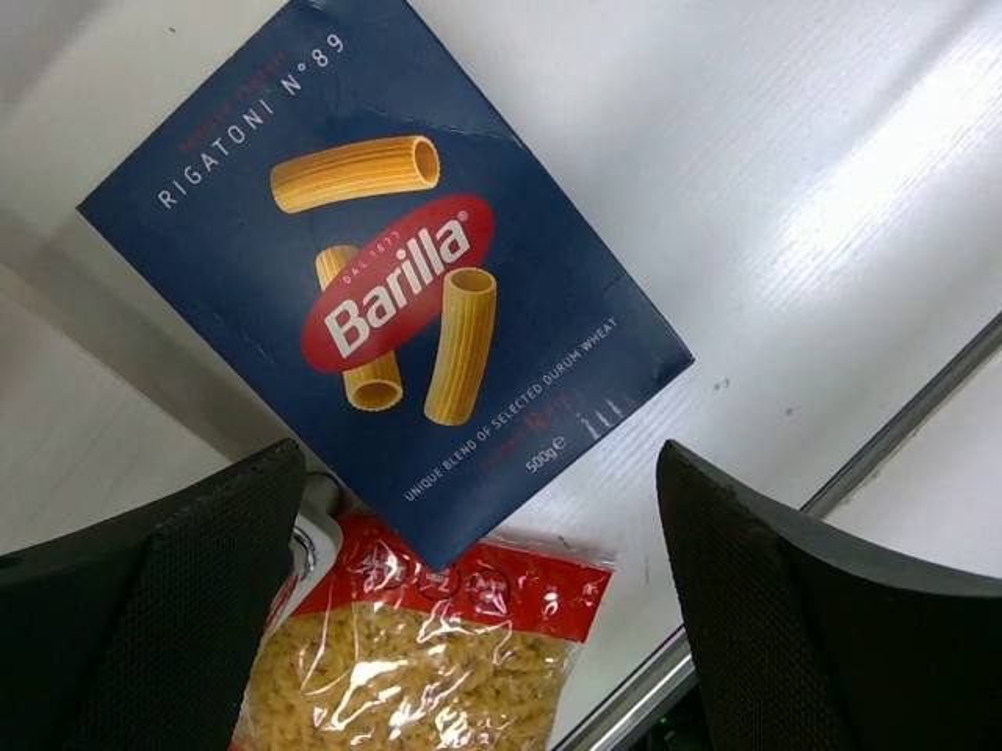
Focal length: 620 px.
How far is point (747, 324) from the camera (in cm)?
31.3
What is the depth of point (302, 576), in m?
0.254
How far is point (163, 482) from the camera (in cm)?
25.0
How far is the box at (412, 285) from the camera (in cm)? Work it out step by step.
Actual size ≈ 19.2 cm
Edges: (213, 76), (577, 458)
Size in the image = sqrt((577 - 213)^2 + (458 - 76)^2) = 528 px
Distance from the camera = focal length * actual size / size in the image = 620 * 19.2 / 528 = 22.5 cm
